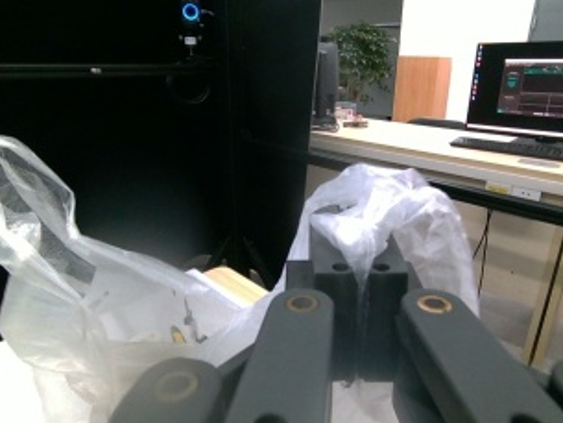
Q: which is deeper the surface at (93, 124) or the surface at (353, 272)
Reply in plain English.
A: Between the surface at (93, 124) and the surface at (353, 272), the more distant from the lens is the surface at (93, 124).
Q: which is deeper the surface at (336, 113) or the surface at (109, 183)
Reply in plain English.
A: Between the surface at (336, 113) and the surface at (109, 183), the more distant from the lens is the surface at (336, 113).
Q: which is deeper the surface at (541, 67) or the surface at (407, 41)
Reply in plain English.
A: Between the surface at (541, 67) and the surface at (407, 41), the more distant from the lens is the surface at (407, 41).
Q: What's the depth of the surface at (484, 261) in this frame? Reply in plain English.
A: From the lens, the surface at (484, 261) is about 4.8 ft away.
